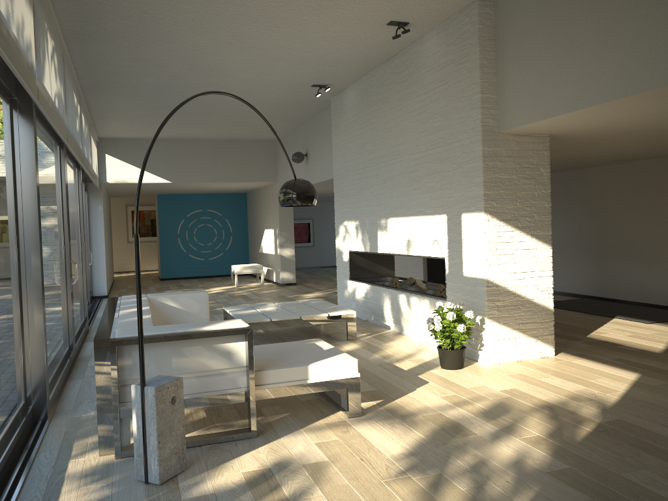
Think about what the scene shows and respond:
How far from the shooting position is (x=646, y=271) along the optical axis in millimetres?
7648

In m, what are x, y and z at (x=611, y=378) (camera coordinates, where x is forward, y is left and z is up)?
(4.33, -2.08, -1.02)

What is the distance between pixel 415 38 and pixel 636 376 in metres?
3.65

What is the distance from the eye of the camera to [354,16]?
5086 mm

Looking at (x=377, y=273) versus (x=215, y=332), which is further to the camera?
(x=377, y=273)

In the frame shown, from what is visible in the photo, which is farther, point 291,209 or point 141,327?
point 291,209

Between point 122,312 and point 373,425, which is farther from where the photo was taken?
point 122,312

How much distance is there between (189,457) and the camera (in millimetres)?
3100

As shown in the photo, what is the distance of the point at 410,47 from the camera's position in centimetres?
594

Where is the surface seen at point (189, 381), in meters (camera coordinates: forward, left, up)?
(3.32, 0.83, -0.80)

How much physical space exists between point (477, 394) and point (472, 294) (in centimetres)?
117

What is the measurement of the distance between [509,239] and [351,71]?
3.08 metres

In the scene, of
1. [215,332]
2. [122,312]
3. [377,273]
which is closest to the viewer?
[215,332]

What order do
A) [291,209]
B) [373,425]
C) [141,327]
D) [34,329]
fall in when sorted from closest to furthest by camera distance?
[141,327], [373,425], [34,329], [291,209]

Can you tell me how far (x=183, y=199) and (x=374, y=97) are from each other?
30.0 ft

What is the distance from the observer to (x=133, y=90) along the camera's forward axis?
7.42 m

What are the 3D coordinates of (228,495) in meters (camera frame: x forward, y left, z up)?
(2.64, 0.48, -1.15)

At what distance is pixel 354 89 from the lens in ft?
24.4

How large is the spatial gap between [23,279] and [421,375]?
2.96m

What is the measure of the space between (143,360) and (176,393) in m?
0.25

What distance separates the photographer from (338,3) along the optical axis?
4.77 meters

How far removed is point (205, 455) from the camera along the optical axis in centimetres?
313

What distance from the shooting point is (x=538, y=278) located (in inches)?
198
